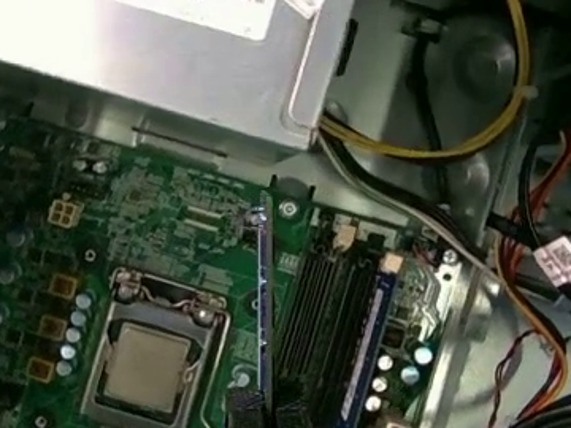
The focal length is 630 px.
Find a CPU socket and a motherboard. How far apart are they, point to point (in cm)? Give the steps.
CPU socket: at (165, 328), depth ≈ 26.5 cm
Motherboard: at (70, 332), depth ≈ 26.2 cm
Difference across the image ≈ 3.9 cm
Depth difference = 26.5 - 26.2 = 0.3 cm
Total distance = √(difference across the image² + depth difference²) = √(3.9² + 0.3²) = 3.9 cm
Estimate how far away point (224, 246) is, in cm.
27.1
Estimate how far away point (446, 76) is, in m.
0.283
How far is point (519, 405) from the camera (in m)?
0.283
